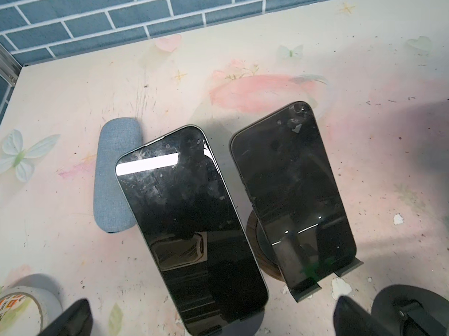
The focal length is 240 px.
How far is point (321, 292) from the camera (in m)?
0.252
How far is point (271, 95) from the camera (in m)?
0.382
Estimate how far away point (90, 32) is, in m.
0.513
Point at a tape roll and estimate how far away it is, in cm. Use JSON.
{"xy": [14, 299], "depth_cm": 28.4}
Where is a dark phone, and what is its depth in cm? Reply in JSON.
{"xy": [172, 184], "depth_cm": 17.9}
